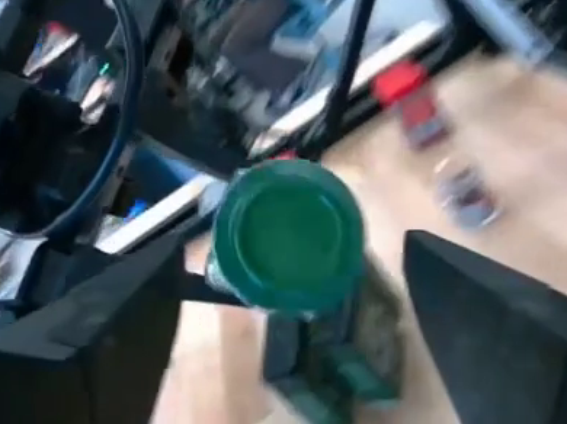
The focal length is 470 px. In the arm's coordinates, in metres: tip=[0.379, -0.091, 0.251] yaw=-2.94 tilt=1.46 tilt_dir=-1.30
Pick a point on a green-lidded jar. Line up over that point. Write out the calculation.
Green-lidded jar: pixel (288, 225)
Where the gripper would land: below the image
Error right in the image ≈ -0.006 m
Error up in the image ≈ 0.023 m
Image right, in the arm's axes = (cos(yaw), sin(yaw)) = (cos(-2.94), sin(-2.94)) = (-0.980, -0.200)
Image up, in the arm's axes = (-sin(yaw), cos(yaw)) = (0.200, -0.980)
Move = error right × image right + error up × image up = -0.006 × (-0.980, -0.200) + 0.023 × (0.200, -0.980) = (0.010, -0.021) m
New position = tip + move = (0.379, -0.091) + (0.010, -0.021) = (0.389, -0.112) m
Length of the move = √(0.010² + (-0.021)²) = 0.023 m
Already lined up (within 0.02 m)? 0.023 ≥ 0.02, so no
